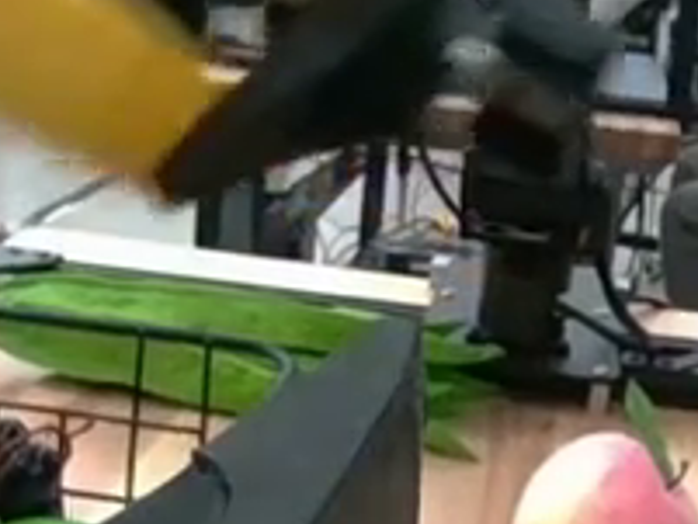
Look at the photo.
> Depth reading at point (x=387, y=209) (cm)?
268.9 centimeters
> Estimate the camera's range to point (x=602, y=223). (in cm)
68.8 centimeters
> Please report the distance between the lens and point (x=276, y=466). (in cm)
7.6 centimeters
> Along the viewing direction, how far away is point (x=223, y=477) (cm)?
7.5 centimeters
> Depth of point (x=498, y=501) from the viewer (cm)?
57.4 centimeters
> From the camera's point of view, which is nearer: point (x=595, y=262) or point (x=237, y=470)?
point (x=237, y=470)
